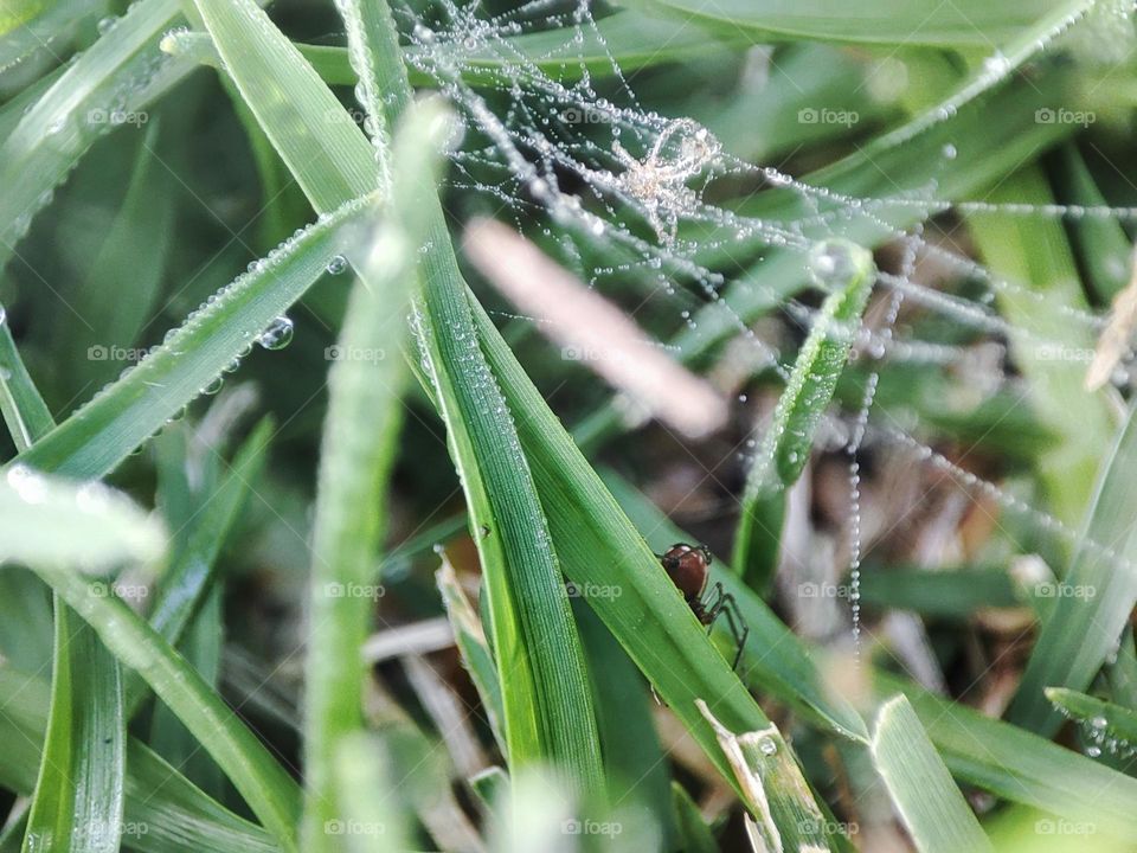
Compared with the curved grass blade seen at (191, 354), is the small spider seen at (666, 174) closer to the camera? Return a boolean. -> false
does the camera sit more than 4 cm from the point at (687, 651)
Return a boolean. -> true
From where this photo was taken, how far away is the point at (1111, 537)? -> 7.7 cm
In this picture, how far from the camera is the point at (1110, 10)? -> 8.2 cm
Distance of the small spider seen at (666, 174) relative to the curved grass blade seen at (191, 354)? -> 3.8 cm
